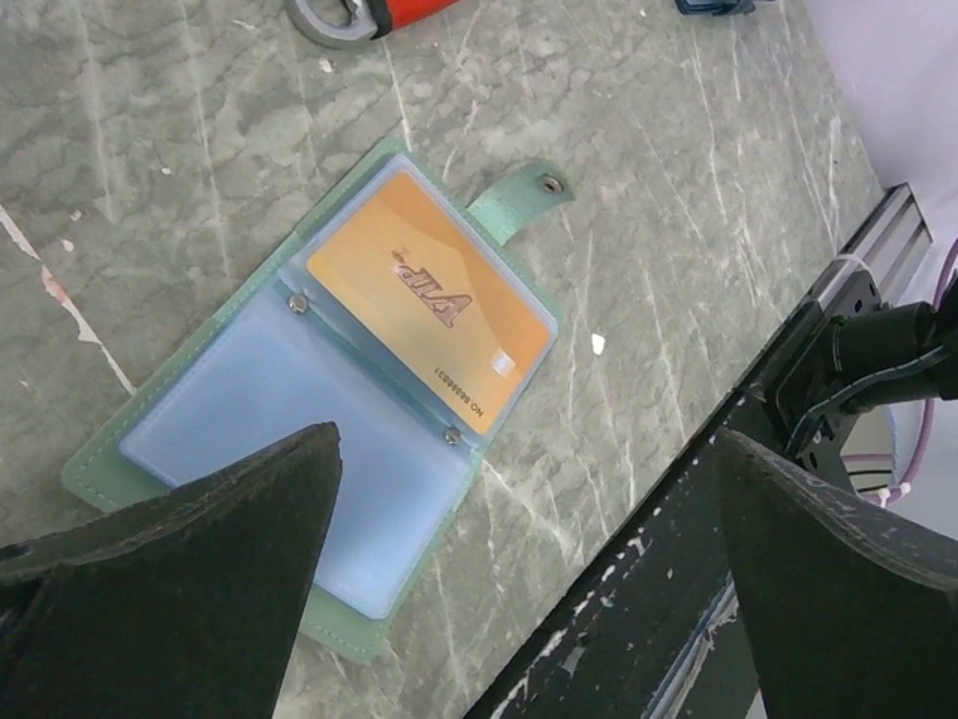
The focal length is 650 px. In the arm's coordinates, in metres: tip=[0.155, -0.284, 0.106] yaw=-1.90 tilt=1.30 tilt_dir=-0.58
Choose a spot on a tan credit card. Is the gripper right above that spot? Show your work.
Tan credit card: at (400, 265)
Spot straight below the gripper: (363, 476)
Error right in the image ≈ 0.002 m
Error up in the image ≈ 0.072 m
Image right, in the arm's axes = (cos(yaw), sin(yaw)) = (cos(-1.90), sin(-1.90)) = (-0.323, -0.946)
Image up, in the arm's axes = (-sin(yaw), cos(yaw)) = (0.946, -0.323)
Move = error right × image right + error up × image up = 0.002 × (-0.323, -0.946) + 0.072 × (0.946, -0.323) = (0.067, -0.025) m
New position = tip + move = (0.155, -0.284) + (0.067, -0.025) = (0.222, -0.309) m
Length of the move = √(0.067² + (-0.025)²) = 0.072 m
Lined up (within 0.02 m)? 0.072 ≥ 0.02, so no
